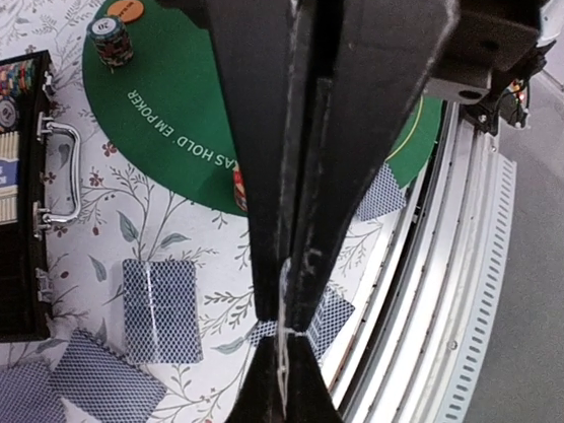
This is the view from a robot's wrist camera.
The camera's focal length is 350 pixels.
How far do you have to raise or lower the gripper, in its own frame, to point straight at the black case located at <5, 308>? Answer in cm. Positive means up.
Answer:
-11.3
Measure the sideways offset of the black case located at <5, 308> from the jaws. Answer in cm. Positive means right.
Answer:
-24.3
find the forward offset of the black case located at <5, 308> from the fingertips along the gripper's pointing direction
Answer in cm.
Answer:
8.4
